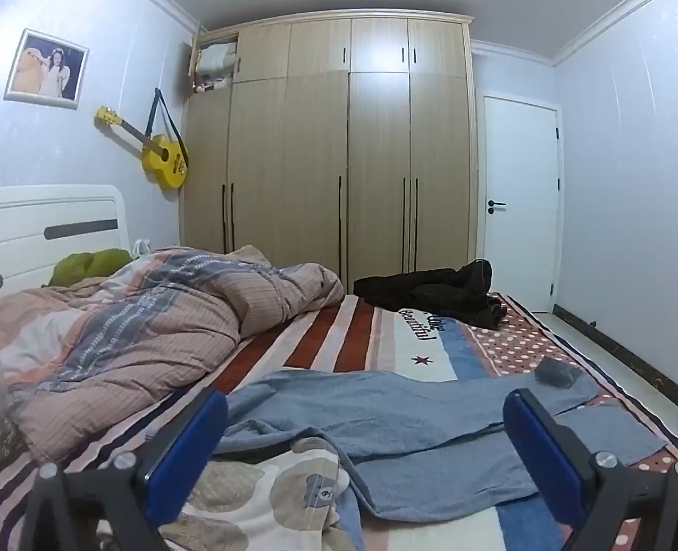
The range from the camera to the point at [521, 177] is 2505 mm.
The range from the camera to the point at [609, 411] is 437 mm.
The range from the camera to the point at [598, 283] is 1970 mm.
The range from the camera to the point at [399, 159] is 2063 mm.
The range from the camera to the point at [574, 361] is 678 mm.
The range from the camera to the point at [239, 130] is 2134 mm.
